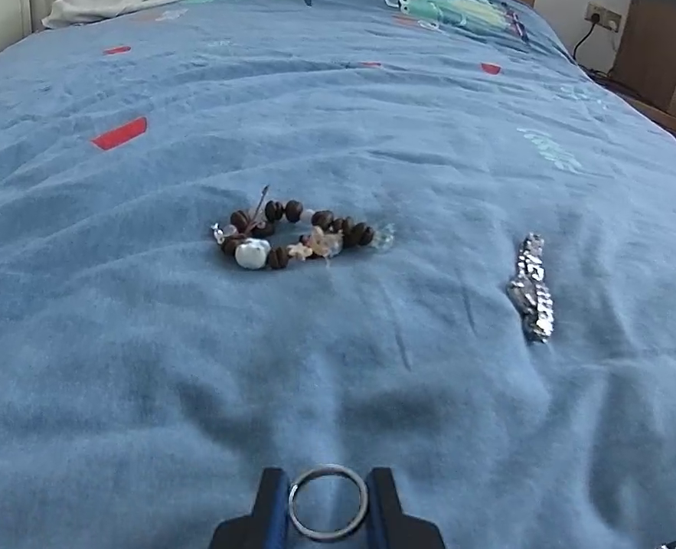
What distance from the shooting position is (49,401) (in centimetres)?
13.4

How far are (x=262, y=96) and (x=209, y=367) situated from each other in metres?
0.28

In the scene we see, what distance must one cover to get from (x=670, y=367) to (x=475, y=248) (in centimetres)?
11.3

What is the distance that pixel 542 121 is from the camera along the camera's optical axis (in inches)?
18.15

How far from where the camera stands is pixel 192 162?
0.859 feet

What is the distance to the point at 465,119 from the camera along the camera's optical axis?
1.309 ft

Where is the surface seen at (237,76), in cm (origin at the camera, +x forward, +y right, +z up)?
(42.9, -9.6, 19.9)

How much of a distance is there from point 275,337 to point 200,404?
0.125ft

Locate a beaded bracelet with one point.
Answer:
[292,237]

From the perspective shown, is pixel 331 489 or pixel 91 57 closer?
pixel 331 489

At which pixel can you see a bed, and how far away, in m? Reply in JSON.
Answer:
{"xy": [27, 341], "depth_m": 0.151}

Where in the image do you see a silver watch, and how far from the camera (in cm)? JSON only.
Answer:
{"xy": [531, 287], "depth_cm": 20.9}

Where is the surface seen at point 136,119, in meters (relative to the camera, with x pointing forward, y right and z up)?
(0.318, -0.147, 0.121)

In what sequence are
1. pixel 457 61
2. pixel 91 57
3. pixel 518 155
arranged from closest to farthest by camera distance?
pixel 518 155, pixel 91 57, pixel 457 61

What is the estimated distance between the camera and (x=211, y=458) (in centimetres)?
12.9

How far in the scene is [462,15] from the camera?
1.05 metres

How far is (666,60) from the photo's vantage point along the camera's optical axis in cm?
129.3

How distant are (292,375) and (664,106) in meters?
1.82

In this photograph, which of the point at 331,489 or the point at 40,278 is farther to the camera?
the point at 40,278

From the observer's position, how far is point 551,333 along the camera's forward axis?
18.9 cm
